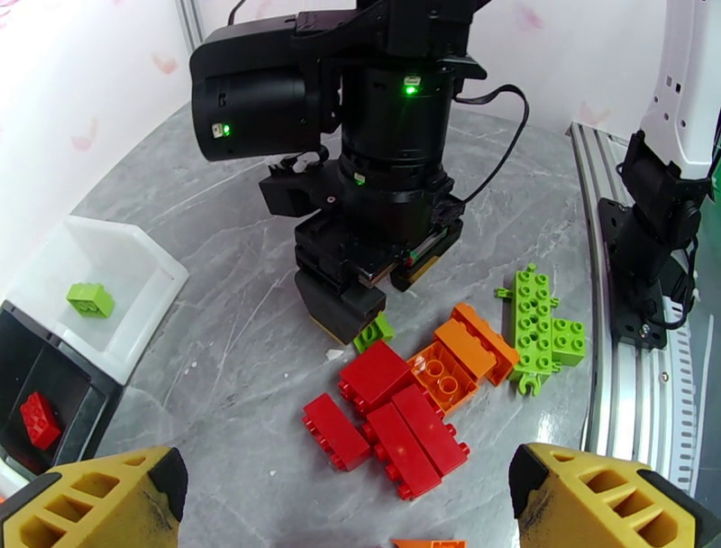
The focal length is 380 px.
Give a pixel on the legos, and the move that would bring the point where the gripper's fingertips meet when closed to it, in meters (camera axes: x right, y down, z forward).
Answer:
(397,424), offset (0.027, 0.039, 0.134)

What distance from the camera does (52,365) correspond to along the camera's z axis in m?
0.29

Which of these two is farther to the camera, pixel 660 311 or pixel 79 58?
pixel 79 58

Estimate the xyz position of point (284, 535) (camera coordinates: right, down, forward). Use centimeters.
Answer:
(-4.4, 17.0, 20.9)

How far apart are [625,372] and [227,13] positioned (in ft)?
2.69

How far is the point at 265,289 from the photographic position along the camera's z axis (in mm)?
336

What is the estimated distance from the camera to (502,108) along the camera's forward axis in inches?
20.67

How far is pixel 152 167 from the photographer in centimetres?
49.5

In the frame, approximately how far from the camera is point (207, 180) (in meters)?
0.45

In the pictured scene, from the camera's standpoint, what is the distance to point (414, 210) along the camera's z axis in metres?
0.20

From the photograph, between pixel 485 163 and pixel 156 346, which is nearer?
pixel 156 346

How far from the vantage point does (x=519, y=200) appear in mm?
380

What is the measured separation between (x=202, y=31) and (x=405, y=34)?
28.12 inches

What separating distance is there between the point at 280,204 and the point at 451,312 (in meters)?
0.16

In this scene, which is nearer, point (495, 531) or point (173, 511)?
point (173, 511)

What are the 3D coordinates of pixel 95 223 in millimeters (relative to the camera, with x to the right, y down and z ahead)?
(-248, -60, 300)

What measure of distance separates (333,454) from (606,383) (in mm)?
224

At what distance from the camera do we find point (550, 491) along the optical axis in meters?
0.07
